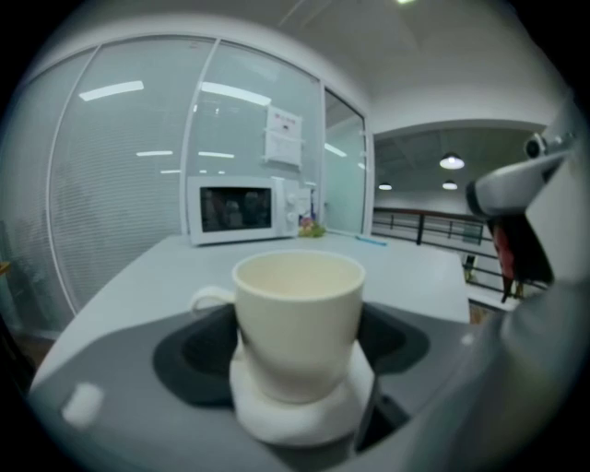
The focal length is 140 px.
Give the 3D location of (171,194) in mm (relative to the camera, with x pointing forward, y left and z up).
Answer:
(612, 694, 235)

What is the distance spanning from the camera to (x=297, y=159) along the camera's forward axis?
1027mm

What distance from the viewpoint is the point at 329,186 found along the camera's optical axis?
1.454 m

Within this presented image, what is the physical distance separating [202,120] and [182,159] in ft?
0.935

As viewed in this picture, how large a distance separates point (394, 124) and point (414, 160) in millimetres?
4233

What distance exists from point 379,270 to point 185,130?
1.124m

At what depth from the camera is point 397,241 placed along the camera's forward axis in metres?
0.565

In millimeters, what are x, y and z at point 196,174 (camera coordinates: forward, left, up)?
(670, 574, 361)

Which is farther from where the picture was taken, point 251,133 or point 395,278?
point 251,133

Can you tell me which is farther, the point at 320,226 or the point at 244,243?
the point at 320,226

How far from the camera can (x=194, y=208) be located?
41.0 cm

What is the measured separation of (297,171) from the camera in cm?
105.2

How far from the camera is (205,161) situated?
0.681 metres

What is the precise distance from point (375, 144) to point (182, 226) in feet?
16.192

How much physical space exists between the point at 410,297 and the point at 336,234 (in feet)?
1.835

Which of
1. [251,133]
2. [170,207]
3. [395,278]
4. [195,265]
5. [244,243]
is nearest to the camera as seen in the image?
[395,278]

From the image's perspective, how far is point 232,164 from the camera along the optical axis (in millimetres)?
777

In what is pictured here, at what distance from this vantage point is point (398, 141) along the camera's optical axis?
296.3 cm

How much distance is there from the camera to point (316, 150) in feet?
3.681

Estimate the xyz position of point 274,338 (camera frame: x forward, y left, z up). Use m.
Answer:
(0.054, 0.010, -0.046)

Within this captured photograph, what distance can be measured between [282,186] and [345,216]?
1349mm

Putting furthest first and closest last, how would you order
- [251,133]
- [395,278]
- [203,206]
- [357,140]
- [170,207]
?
[357,140], [251,133], [170,207], [203,206], [395,278]
